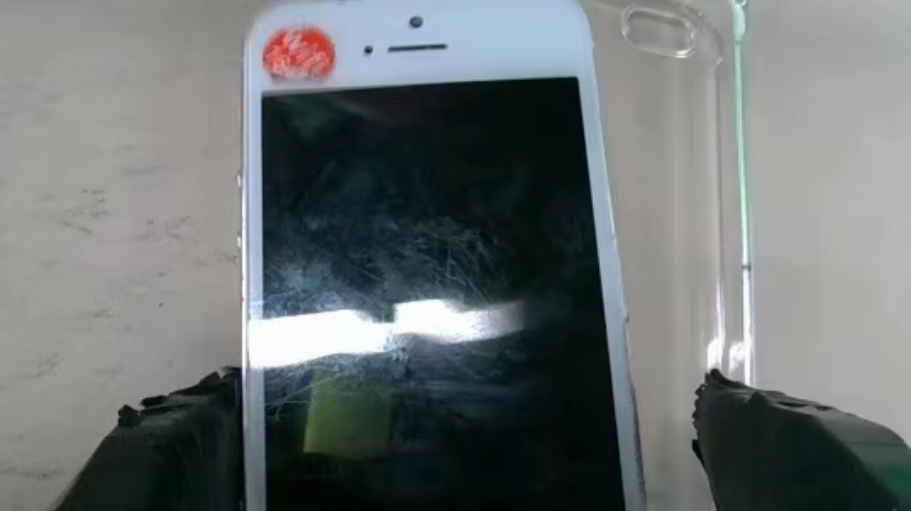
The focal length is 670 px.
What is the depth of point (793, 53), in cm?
13.3
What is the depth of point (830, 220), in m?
0.128
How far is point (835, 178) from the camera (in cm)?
13.1
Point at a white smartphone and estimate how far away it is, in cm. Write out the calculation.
Position in the image: (444, 386)
Edges: (245, 379), (629, 373)
Size in the image = sqrt((629 - 245)^2 + (379 - 373)^2) = 384 px
Real size ≈ 5.3 cm
Distance from the camera = focal length * real size / size in the image = 670 * 5.3 / 384 = 9.2 cm
